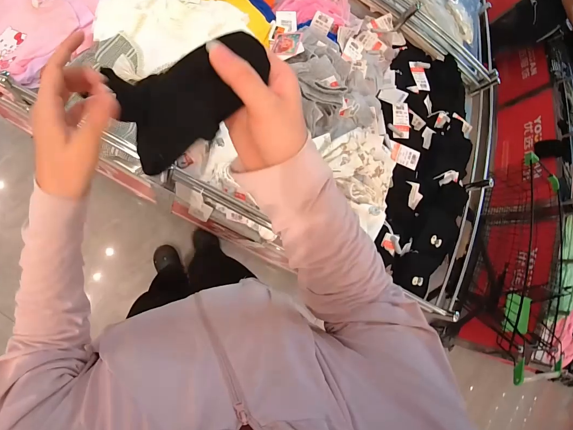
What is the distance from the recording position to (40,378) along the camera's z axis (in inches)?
8.88

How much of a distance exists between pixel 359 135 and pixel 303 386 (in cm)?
59.8

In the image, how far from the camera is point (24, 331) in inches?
9.89

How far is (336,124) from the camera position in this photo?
73.4cm

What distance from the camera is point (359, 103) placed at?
0.76 metres

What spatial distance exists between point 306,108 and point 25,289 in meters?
0.60

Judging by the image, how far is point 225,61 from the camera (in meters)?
0.20

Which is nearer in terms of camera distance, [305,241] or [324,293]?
[305,241]

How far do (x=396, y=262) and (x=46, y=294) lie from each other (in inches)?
29.08

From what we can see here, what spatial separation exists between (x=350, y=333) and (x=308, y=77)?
530mm

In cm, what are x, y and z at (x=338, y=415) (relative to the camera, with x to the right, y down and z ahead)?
(5.0, 15.3, 22.4)

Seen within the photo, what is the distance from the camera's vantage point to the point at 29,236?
22.8 centimetres

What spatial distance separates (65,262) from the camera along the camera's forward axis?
0.25 m

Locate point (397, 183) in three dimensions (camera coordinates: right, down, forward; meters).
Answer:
(0.279, -0.069, 0.796)

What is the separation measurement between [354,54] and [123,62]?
0.57 m

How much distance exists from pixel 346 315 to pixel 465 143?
80.9cm

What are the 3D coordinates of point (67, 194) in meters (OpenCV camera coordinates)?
(-0.167, -0.013, 0.217)

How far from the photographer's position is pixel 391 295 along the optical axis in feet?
1.16

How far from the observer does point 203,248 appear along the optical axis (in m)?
1.35
